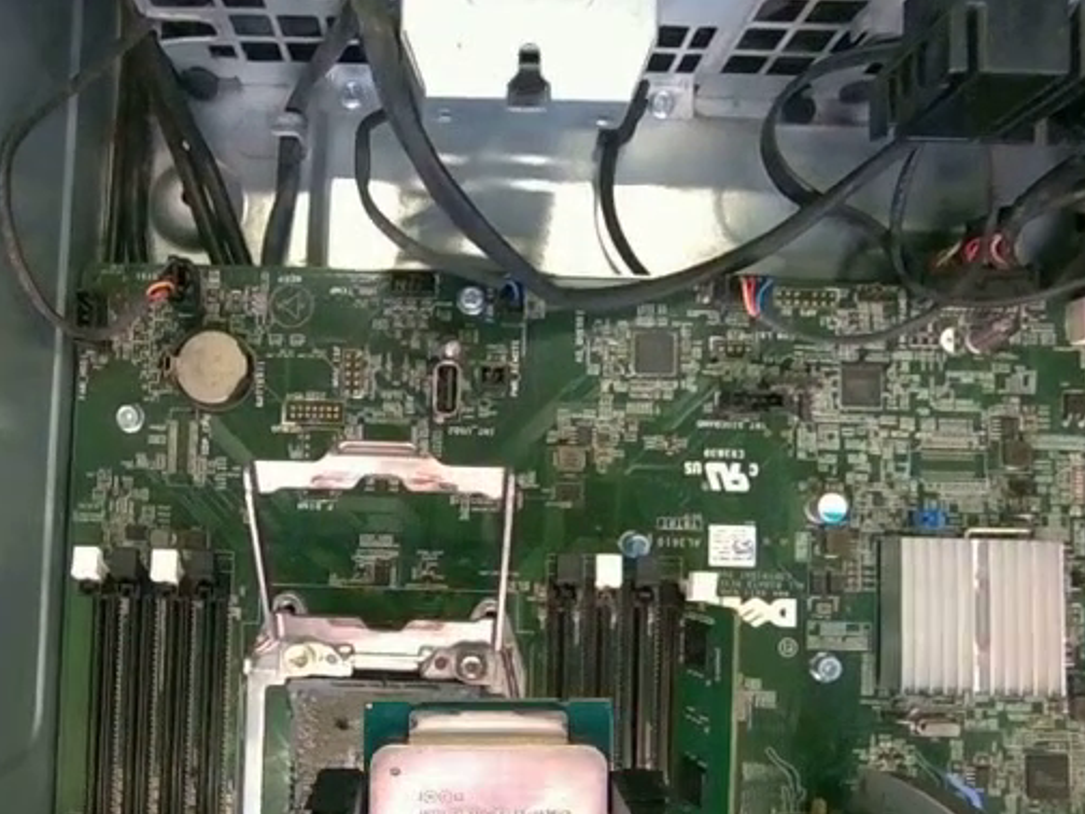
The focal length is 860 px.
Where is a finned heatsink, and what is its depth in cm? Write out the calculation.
Pixel: (971, 612)
Endpoints: (881, 618), (1066, 618)
Size in pixels = 1066 − 881 = 185 px
Actual size ≈ 4.7 cm
Depth = focal length × actual size ÷ size in pixels = 860 × 4.7 ÷ 185 = 21.8 cm
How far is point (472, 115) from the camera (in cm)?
16.6
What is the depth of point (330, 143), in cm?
25.7
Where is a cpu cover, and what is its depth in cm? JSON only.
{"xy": [379, 468], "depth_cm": 23.8}
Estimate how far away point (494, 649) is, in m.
0.229
